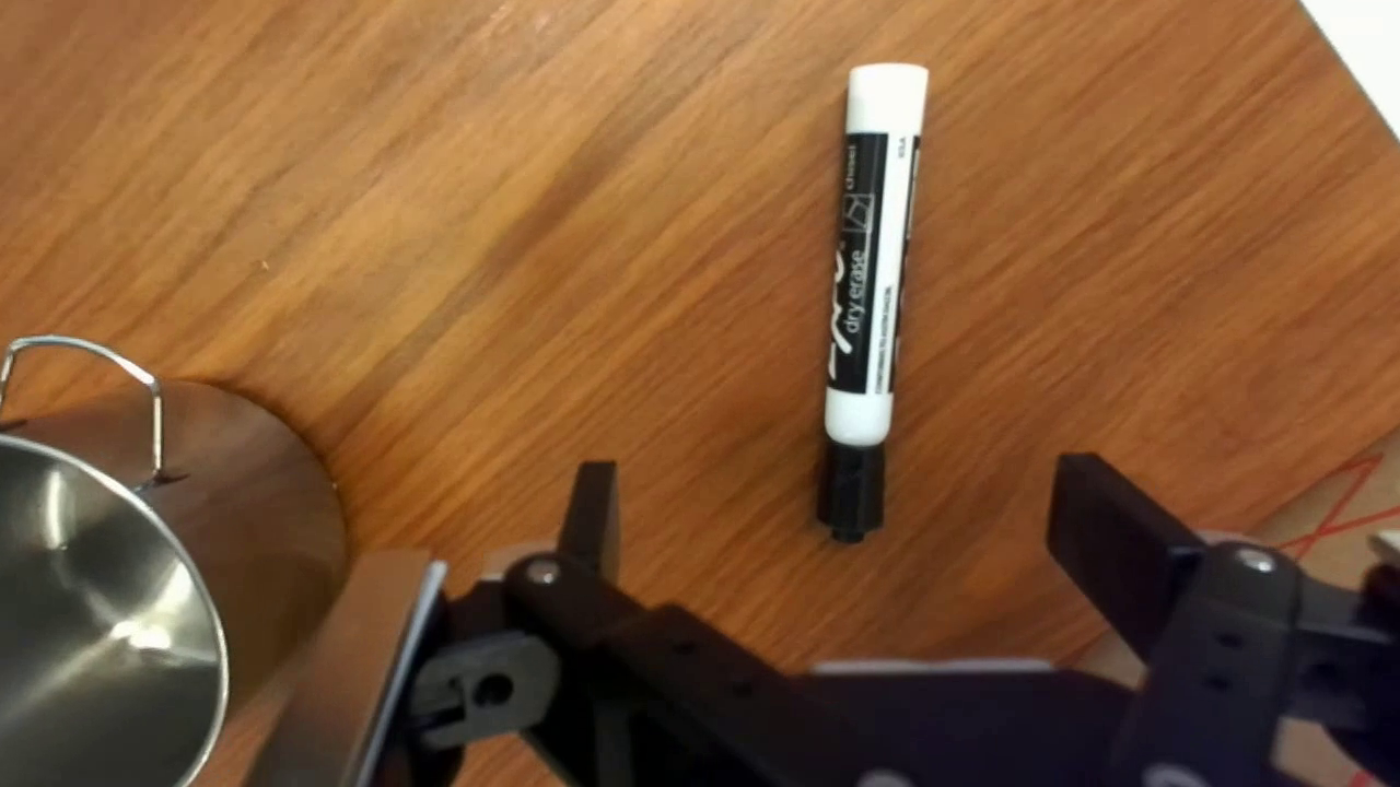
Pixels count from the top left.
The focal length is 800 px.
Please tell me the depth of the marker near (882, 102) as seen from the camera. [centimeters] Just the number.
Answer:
19.4
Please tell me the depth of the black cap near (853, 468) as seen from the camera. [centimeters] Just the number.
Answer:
21.6
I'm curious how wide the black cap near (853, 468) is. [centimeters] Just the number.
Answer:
1.7
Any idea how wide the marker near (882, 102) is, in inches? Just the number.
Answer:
0.7
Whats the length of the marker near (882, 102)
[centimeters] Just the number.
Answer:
12.4
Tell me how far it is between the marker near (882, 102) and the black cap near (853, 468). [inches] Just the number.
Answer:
3.7
